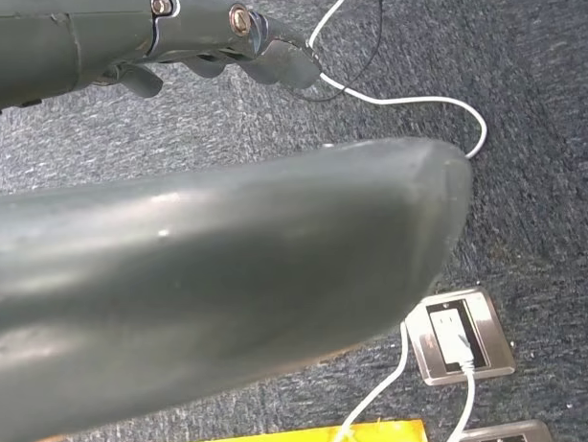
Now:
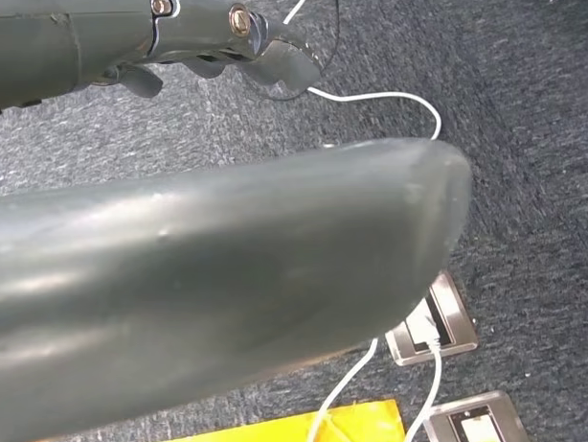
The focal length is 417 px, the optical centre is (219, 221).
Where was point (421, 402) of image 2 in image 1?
[451, 425]
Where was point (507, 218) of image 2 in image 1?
[554, 236]
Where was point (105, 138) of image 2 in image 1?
[135, 133]
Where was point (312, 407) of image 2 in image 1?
[334, 420]
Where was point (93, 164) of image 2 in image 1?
[121, 159]
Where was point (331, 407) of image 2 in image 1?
[354, 423]
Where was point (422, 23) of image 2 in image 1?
[471, 23]
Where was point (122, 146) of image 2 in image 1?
[151, 142]
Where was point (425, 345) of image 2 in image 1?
[458, 366]
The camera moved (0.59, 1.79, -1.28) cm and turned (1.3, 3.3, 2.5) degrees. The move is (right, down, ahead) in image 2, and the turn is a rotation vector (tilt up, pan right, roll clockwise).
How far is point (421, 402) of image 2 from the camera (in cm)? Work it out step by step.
In image 1: (451, 425)
Lens distortion: small
With the camera's turn undone = (451, 425) rotated by (-1.3, -3.3, -2.5) degrees = (431, 421)
Parallax in y = 421 − 402 = 19 px
Pixels from centre = 421 − 221 = 200 px
Depth = (focal length × move down − pixels from centre × move ahead) ÷ parallax = (417 × 1.79 − 200 × (-1.28)) ÷ 19 = (746.43 − (-256)) ÷ 19 = 1002.43 ÷ 19 = 52.8 cm
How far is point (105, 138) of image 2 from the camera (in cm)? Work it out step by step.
In image 1: (135, 133)
Lens distortion: small
With the camera's turn undone = (135, 133) rotated by (-1.3, -3.3, -2.5) degrees = (107, 146)
Parallax in y = 146 − 138 = 8 px, too small to triangulate
Depth ≈ 76.5 cm
